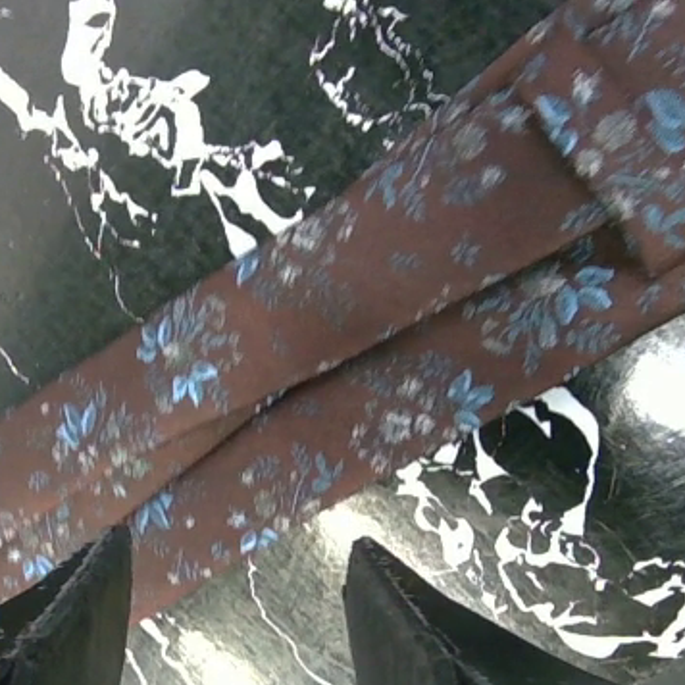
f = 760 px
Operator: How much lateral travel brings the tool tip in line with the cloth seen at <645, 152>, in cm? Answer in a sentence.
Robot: The sideways correction needed to align the end effector with the cloth seen at <645, 152> is 7.7 centimeters right.
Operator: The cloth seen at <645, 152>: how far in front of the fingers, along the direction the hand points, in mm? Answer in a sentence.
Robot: The remaining forward travel before the fingers are even with the cloth seen at <645, 152> is 50 millimeters.
